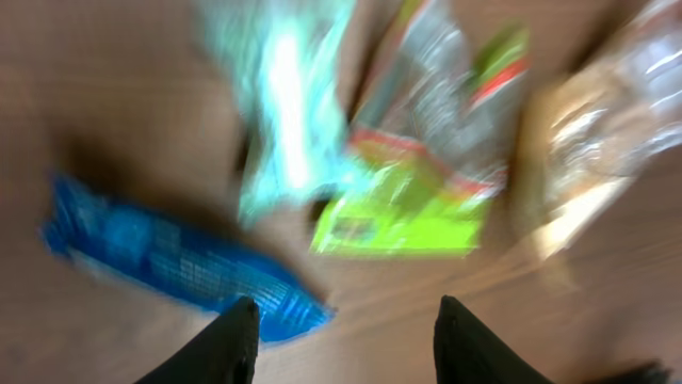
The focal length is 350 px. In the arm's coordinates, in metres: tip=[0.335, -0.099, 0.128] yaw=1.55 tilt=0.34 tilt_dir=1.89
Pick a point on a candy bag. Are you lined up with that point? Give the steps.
Candy bag: at (434, 122)
Spot straight below the gripper: (280, 189)
Error right in the image: about 0.088 m
Error up in the image: about 0.036 m
Image right, in the arm's axes = (cos(yaw), sin(yaw)) = (cos(1.55), sin(1.55)) = (0.021, 1.000)
Image up, in the arm's axes = (-sin(yaw), cos(yaw)) = (-1.000, 0.021)
Move = error right * image right + error up * image up = 0.088 * (0.021, 1.000) + 0.036 * (-1.000, 0.021) = (-0.034, 0.089) m
New position = tip + move = (0.335, -0.099) + (-0.034, 0.089) = (0.301, -0.010) m
Length of the move = sqrt((-0.034)^2 + 0.089^2) = 0.095 m
Lined up (within 0.02 m)? 0.095 >= 0.02, so no
